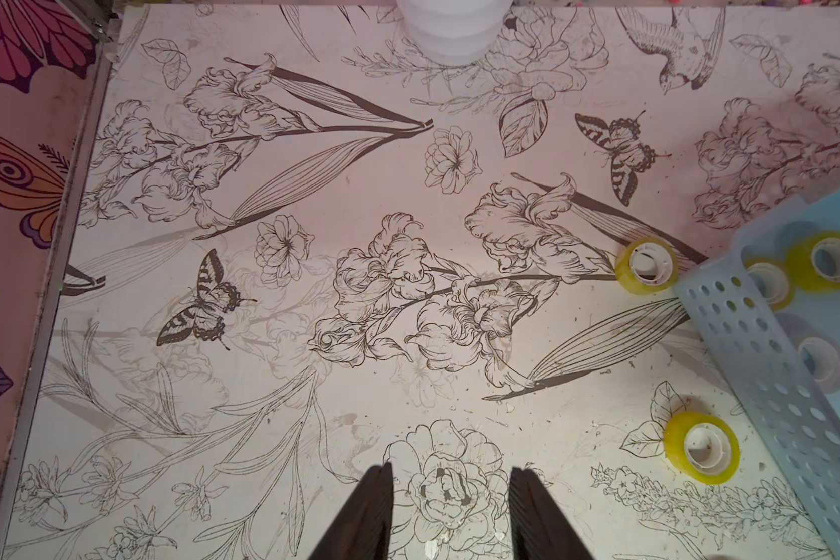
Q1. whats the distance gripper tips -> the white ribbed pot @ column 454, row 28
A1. Something like 32.9 cm.

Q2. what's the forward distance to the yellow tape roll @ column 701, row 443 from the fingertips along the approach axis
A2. Roughly 13.4 cm.

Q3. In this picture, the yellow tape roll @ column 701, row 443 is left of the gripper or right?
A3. The yellow tape roll @ column 701, row 443? right.

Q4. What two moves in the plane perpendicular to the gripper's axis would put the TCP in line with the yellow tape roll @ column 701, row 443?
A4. You'd move 20.5 cm right and 14.1 cm down.

